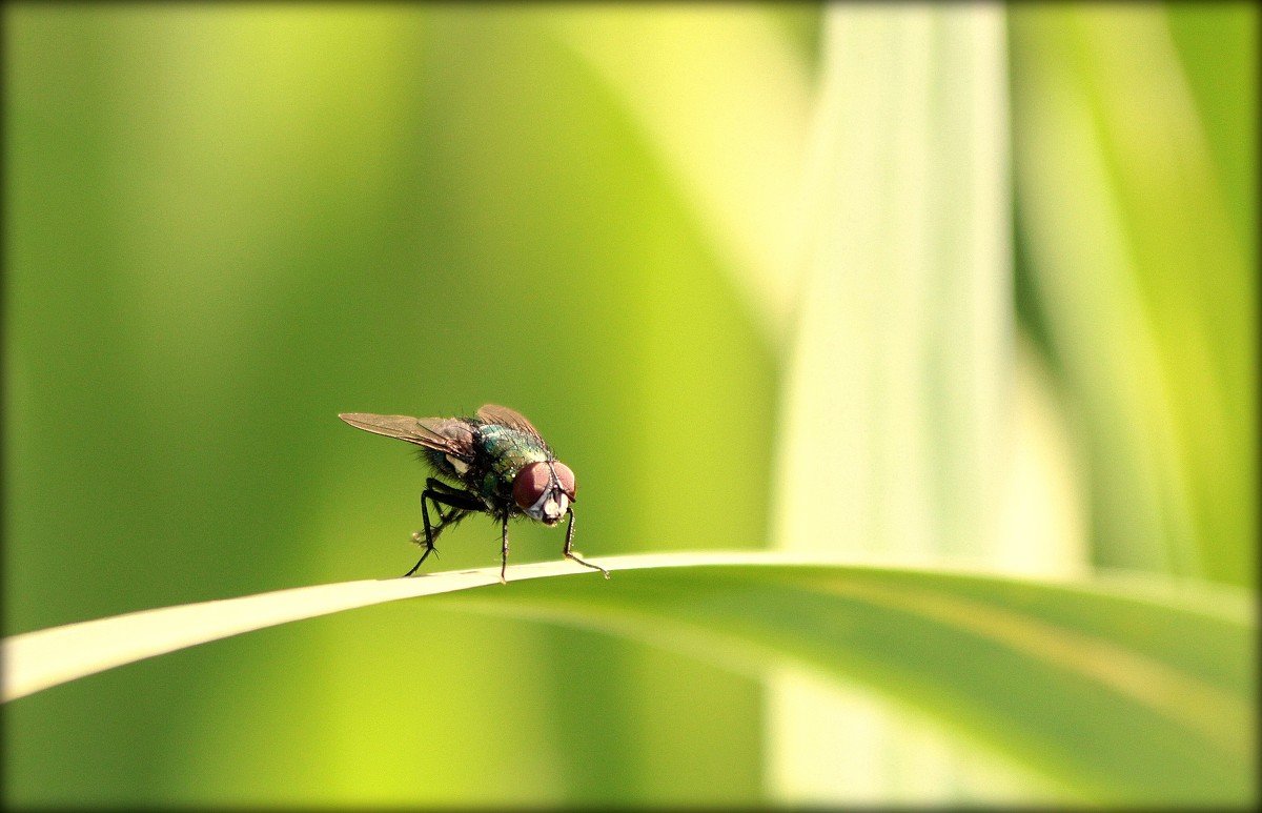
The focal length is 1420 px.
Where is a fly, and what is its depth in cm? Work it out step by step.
Pixel: (485, 472)
Edge pixels: (341, 414), (608, 573)
Size in pixels = √((608 − 341)² + (573 − 414)²) = 311 px
Actual size ≈ 1.0 cm
Distance from the camera = focal length × actual size / size in pixels = 1420 × 1.0 / 311 = 4.6 cm
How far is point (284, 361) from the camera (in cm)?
5.1
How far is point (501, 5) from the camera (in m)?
0.058
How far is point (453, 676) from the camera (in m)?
0.052
